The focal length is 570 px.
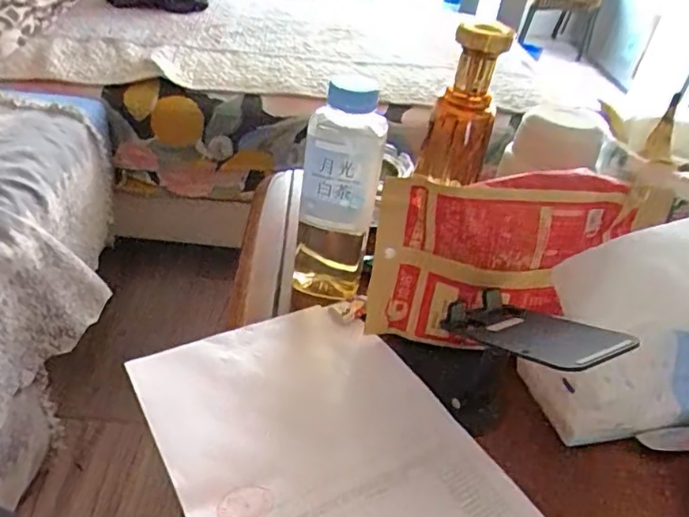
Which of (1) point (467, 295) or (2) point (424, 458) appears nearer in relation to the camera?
(2) point (424, 458)

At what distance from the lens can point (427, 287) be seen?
0.499 m

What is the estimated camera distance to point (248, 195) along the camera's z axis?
1093 millimetres

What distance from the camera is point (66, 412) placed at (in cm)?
83.0

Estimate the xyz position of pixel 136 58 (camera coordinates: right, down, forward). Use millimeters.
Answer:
(-386, -372, 1035)

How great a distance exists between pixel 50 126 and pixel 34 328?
1.033 feet

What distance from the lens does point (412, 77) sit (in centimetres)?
123.7

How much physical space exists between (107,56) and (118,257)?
38.4 cm

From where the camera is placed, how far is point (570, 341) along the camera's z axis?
36.5 centimetres

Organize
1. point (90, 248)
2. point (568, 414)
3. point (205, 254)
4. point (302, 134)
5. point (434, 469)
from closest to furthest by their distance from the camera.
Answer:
point (434, 469) < point (568, 414) < point (90, 248) < point (302, 134) < point (205, 254)

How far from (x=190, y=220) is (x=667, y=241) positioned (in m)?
0.879

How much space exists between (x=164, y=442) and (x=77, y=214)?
0.546m

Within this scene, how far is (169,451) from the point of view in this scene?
1.287ft

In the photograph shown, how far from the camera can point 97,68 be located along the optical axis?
1.007 m

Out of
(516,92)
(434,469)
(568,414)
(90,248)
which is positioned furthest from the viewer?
(516,92)

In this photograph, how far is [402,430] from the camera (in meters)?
0.428

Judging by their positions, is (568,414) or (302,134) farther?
(302,134)

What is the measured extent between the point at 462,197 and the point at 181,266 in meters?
0.744

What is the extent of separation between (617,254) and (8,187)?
2.173ft

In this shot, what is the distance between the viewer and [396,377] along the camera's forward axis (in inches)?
18.77

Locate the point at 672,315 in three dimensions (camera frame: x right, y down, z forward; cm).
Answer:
(25.0, 4.3, 45.2)

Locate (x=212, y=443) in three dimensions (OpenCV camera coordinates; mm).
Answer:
(-95, 133, 403)

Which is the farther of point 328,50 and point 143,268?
point 328,50
